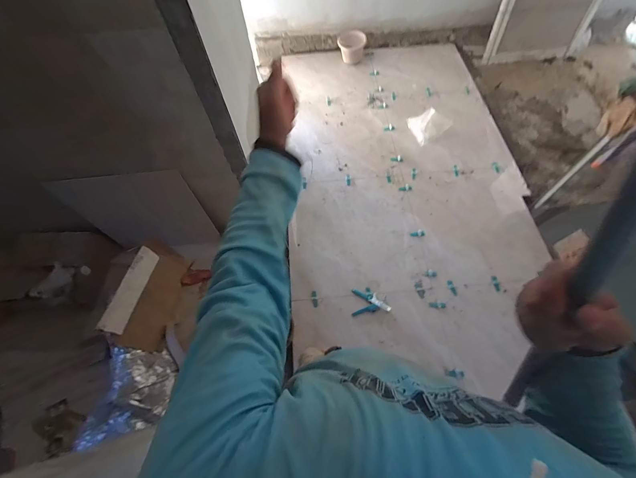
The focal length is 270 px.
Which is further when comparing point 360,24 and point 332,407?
point 360,24

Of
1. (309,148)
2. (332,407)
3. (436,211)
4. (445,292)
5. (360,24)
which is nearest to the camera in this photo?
(332,407)

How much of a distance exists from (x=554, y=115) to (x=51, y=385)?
337.5cm

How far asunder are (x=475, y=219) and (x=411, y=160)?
0.554m

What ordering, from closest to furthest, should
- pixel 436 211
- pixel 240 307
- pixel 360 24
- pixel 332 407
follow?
pixel 332 407 → pixel 240 307 → pixel 436 211 → pixel 360 24

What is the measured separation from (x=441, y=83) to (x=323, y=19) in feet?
3.355

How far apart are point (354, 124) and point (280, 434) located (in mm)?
2048

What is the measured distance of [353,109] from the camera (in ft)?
6.622

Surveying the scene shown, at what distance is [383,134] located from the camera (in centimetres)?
192.0

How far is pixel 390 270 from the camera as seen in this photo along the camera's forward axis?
1.491 metres

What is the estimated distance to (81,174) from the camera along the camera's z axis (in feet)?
3.522

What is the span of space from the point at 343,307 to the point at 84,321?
143.0 cm

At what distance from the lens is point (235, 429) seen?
191 mm

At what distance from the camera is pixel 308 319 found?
1411 mm

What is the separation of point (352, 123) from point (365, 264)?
108.6cm

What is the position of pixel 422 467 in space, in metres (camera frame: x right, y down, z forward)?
(0.071, 0.157, 0.185)

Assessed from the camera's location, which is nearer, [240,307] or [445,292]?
[240,307]

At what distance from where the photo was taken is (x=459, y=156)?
5.862 feet

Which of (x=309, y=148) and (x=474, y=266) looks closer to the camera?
(x=474, y=266)

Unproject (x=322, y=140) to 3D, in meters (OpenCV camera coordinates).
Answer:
(0.030, -0.698, 1.910)

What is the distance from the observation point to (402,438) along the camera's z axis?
0.673ft

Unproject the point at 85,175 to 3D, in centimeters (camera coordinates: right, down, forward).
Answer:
(-93.6, -25.6, 108.4)

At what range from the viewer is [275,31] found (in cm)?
212.4
